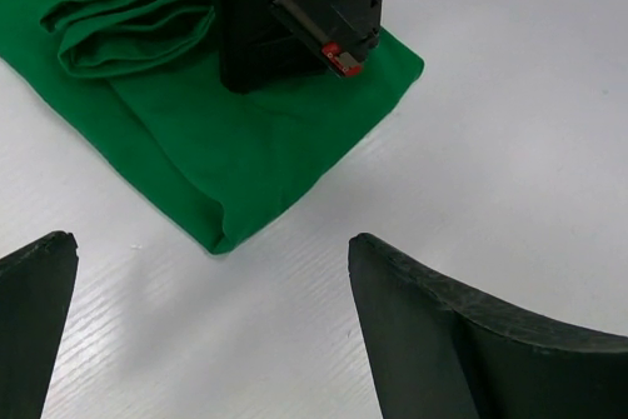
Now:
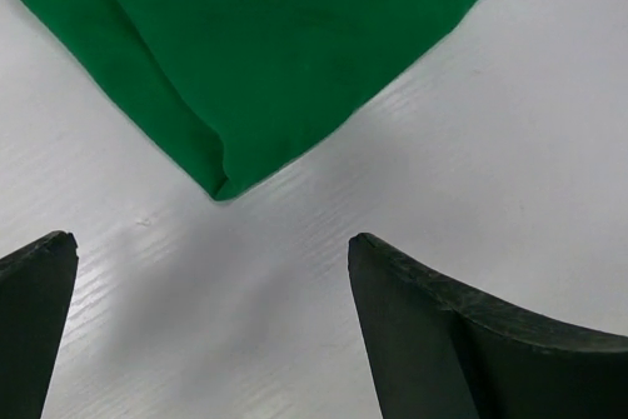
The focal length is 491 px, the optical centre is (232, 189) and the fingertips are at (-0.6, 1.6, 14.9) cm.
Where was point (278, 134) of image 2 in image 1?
[261, 199]
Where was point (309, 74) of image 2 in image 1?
[281, 151]
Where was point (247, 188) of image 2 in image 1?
[239, 243]
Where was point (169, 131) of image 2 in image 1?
[173, 201]
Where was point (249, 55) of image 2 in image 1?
[234, 139]
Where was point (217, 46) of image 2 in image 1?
[208, 133]
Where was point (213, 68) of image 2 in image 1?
[207, 150]
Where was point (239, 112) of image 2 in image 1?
[230, 184]
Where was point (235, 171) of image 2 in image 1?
[232, 231]
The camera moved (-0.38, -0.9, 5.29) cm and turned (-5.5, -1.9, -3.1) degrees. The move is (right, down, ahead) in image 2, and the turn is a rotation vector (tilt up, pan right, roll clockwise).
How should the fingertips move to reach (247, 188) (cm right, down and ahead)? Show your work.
Same point in image 1: (239, 243)
Lens distortion: small
Without the rotation = (239, 243) rotated by (5.5, 1.9, 3.1) degrees = (254, 196)
Shift in y = 196 - 188 = 8 px, too small to triangulate
Estimated depth ≈ 20.9 cm
Right of the camera = (x - centre x) * depth / focal length = (247 - 232) * 20.9 / 491 = 0.6 cm
Down from the camera = (y - centre y) * depth / focal length = (188 - 189) * 20.9 / 491 = 0.0 cm
Offset = (right, down, depth) - fingertips = (0.6, 0.0, 20.9) - (-0.6, 1.6, 14.9) = (1.2, -1.6, 6.0) cm
Between the fingers? no
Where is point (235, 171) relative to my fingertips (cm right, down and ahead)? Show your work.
Same point in image 1: (232, 231)
Lens distortion: too large to triangulate
Estimated depth ≈ 19.8 cm
Right of the camera = (x - centre x) * depth / focal length = (235 - 232) * 19.8 / 491 = 0.1 cm
Down from the camera = (y - centre y) * depth / focal length = (171 - 189) * 19.8 / 491 = -0.7 cm
Offset = (right, down, depth) - fingertips = (0.1, -0.7, 19.8) - (-0.6, 1.6, 14.9) = (0.7, -2.3, 4.9) cm
Between the fingers? no
